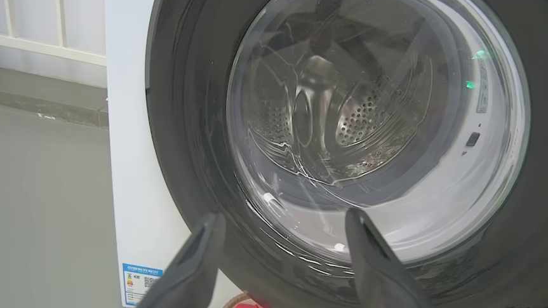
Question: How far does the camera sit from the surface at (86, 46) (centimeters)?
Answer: 102.5 centimeters

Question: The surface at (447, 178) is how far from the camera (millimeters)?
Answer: 428 millimeters

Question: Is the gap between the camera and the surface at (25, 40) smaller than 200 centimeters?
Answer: yes

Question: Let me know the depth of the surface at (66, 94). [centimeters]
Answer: 108.1 centimeters

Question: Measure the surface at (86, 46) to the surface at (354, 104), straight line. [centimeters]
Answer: 98.2 centimeters

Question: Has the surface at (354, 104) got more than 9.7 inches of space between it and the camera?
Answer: yes

